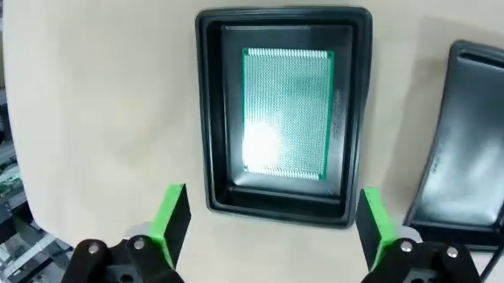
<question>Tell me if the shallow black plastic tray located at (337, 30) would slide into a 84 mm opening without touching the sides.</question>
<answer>no</answer>
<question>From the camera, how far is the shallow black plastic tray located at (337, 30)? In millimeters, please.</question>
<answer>248 mm</answer>
